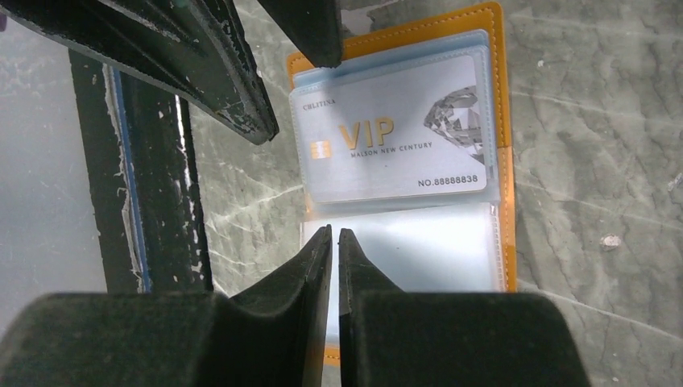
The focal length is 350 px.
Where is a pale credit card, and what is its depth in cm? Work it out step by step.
Pixel: (390, 128)
Edges: (298, 144), (483, 121)
Apparent size = √((483 - 298)² + (144 - 121)²) = 186 px
Actual size ≈ 8.8 cm
Depth = focal length × actual size / apparent size = 350 × 8.8 / 186 = 16.6 cm
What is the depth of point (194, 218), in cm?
24.0
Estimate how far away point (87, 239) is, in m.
0.298
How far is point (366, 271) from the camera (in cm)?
9.4
